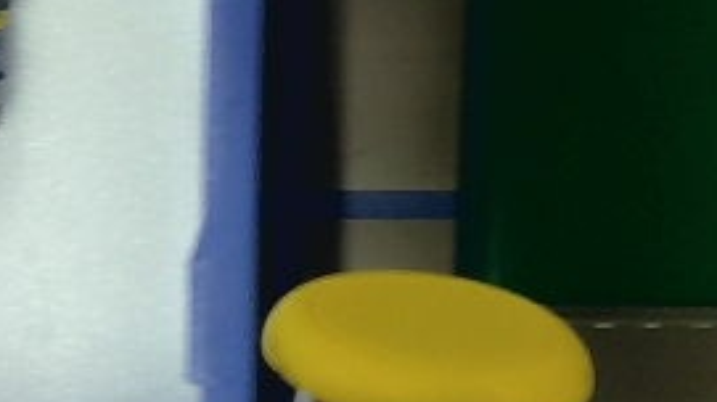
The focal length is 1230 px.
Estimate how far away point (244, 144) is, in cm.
27.0
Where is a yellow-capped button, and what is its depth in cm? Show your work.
Pixel: (421, 363)
Endpoints: (273, 364), (591, 364)
Size in pixels = 591 − 273 = 318 px
Actual size ≈ 3.8 cm
Distance = focal length × actual size ÷ size in pixels = 1230 × 3.8 ÷ 318 = 14.7 cm
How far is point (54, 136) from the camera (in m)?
0.379
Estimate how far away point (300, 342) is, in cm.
14.8
